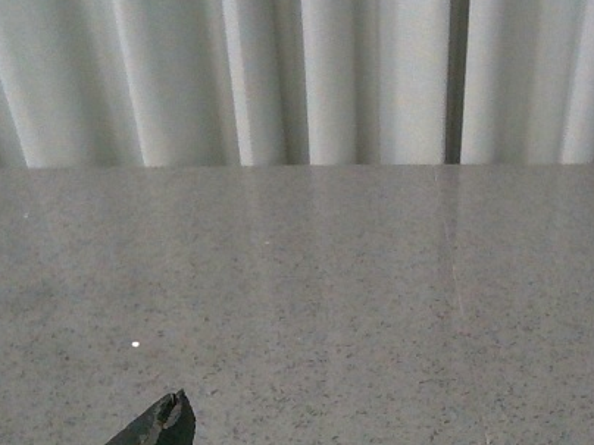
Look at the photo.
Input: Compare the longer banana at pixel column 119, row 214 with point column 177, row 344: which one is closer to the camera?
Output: I can't tell, because I don't see any longer banana.
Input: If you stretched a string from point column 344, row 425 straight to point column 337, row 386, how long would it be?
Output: Somewhere around 3 centimeters.
